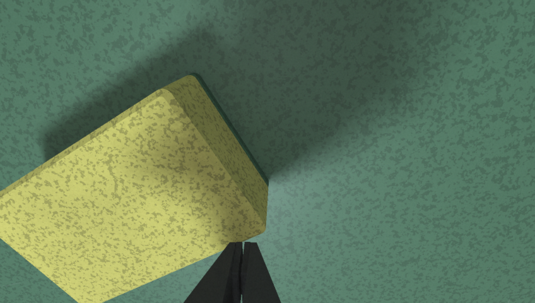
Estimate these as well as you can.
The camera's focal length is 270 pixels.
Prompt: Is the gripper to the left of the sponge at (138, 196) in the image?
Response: no

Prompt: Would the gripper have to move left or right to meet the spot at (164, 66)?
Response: left

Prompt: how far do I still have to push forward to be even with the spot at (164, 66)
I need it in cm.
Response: 4.3 centimetres

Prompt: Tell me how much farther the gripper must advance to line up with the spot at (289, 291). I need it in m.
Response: 0.038 metres

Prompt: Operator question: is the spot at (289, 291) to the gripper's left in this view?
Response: no

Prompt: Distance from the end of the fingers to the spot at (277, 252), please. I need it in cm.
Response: 5.6 centimetres

